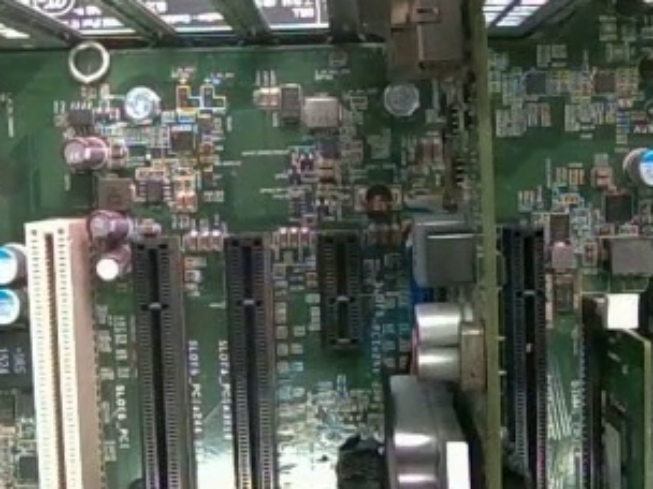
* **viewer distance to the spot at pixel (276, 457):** 0.198 m
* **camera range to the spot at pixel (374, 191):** 0.192 m
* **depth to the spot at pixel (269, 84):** 0.191 m
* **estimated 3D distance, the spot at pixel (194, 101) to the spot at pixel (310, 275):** 0.047 m
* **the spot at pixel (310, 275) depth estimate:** 0.195 m
